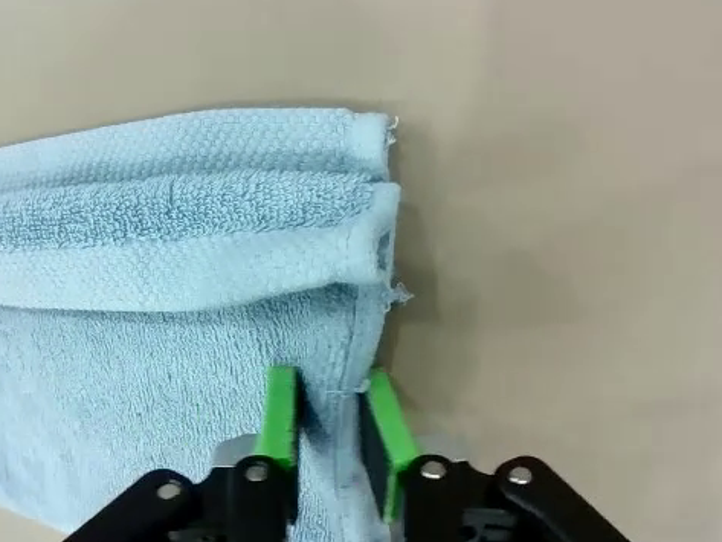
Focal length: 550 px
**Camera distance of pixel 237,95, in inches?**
approximately 5.5 inches

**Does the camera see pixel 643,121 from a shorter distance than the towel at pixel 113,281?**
yes

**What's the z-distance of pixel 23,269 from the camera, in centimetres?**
approximately 14.8 centimetres

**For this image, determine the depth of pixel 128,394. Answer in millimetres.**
approximately 161 millimetres

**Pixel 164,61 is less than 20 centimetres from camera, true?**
yes

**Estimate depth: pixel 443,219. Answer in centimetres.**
approximately 13.8 centimetres

